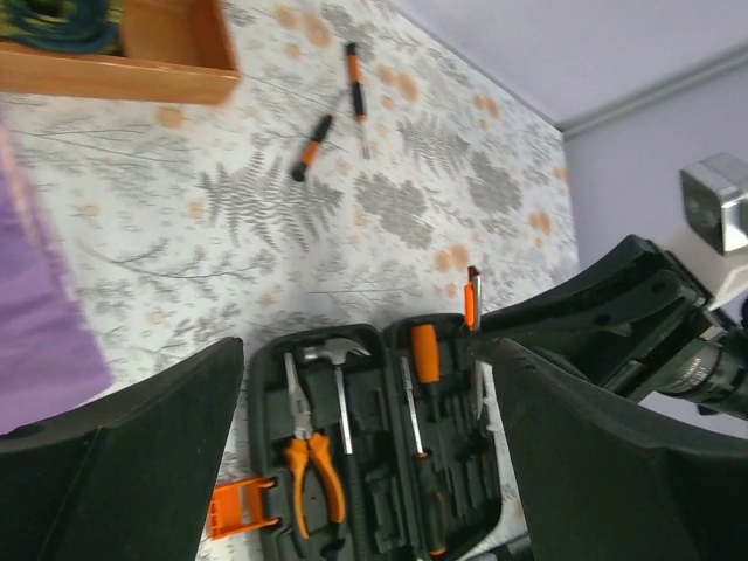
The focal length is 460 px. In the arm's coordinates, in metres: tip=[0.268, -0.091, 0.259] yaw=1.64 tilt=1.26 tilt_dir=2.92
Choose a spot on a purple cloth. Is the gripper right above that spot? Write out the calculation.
Purple cloth: at (53, 365)
Where the gripper would land: (138, 380)
Error right in the image ≈ -0.058 m
Error up in the image ≈ 0.004 m
Image right, in the arm's axes = (cos(yaw), sin(yaw)) = (cos(1.64), sin(1.64)) = (-0.069, 0.998)
Image up, in the arm's axes = (-sin(yaw), cos(yaw)) = (-0.998, -0.069)
Move = error right × image right + error up × image up = -0.058 × (-0.069, 0.998) + 0.004 × (-0.998, -0.069) = (0.000, -0.058) m
Target = tip + move = (0.268, -0.091) + (0.000, -0.058) = (0.268, -0.149) m
Distance to move = √(0.000² + (-0.058)²) = 0.058 m
Lined up (within 0.02 m)? 0.058 ≥ 0.02, so no
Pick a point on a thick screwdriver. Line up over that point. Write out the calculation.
Thick screwdriver: at (433, 499)
Where the gripper would land: (138, 380)
Error right in the image ≈ 0.280 m
Error up in the image ≈ -0.106 m
Image right, in the arm's axes = (cos(yaw), sin(yaw)) = (cos(1.64), sin(1.64)) = (-0.069, 0.998)
Image up, in the arm's axes = (-sin(yaw), cos(yaw)) = (-0.998, -0.069)
Move = error right × image right + error up × image up = 0.280 × (-0.069, 0.998) + (-0.106) × (-0.998, -0.069) = (0.086, 0.287) m
Target = tip + move = (0.268, -0.091) + (0.086, 0.287) = (0.354, 0.196) m
Distance to move = √(0.086² + 0.287²) = 0.300 m
Lined up before the move (within 0.02 m)? 0.300 ≥ 0.02, so no
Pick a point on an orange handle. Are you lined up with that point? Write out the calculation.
Orange handle: at (424, 341)
Where the gripper would land: (138, 380)
Error right in the image ≈ 0.275 m
Error up in the image ≈ 0.055 m
Image right, in the arm's axes = (cos(yaw), sin(yaw)) = (cos(1.64), sin(1.64)) = (-0.069, 0.998)
Image up, in the arm's axes = (-sin(yaw), cos(yaw)) = (-0.998, -0.069)
Move = error right × image right + error up × image up = 0.275 × (-0.069, 0.998) + 0.055 × (-0.998, -0.069) = (-0.074, 0.271) m
Target = tip + move = (0.268, -0.091) + (-0.074, 0.271) = (0.194, 0.180) m
Distance to move = √((-0.074)² + 0.271²) = 0.281 m
Lined up (within 0.02 m)? 0.281 ≥ 0.02, so no
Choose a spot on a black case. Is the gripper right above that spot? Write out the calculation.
Black case: at (375, 390)
Where the gripper would land: (138, 380)
Error right in the image ≈ 0.209 m
Error up in the image ≈ 0.001 m
Image right, in the arm's axes = (cos(yaw), sin(yaw)) = (cos(1.64), sin(1.64)) = (-0.069, 0.998)
Image up, in the arm's axes = (-sin(yaw), cos(yaw)) = (-0.998, -0.069)
Move = error right × image right + error up × image up = 0.209 × (-0.069, 0.998) + 0.001 × (-0.998, -0.069) = (-0.015, 0.209) m
Target = tip + move = (0.268, -0.091) + (-0.015, 0.209) = (0.253, 0.118) m
Distance to move = √((-0.015)² + 0.209²) = 0.210 m
Lined up (within 0.02 m)? 0.210 ≥ 0.02, so no
